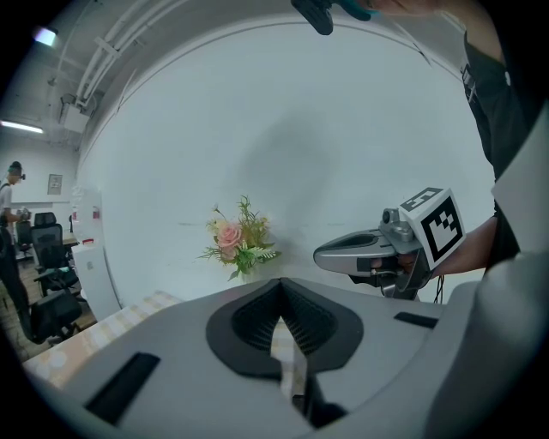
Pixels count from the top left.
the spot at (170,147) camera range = 14.9 inches
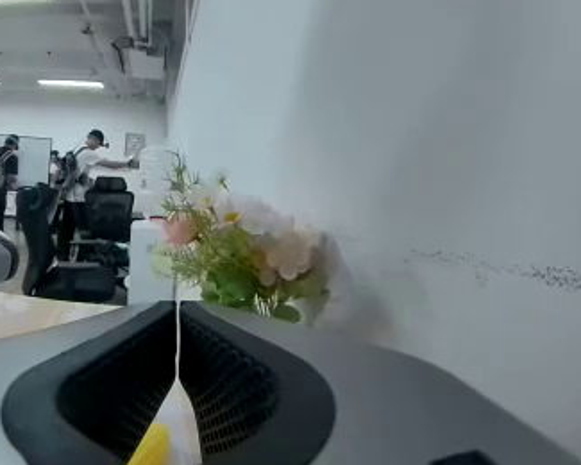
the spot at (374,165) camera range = 8.4 inches
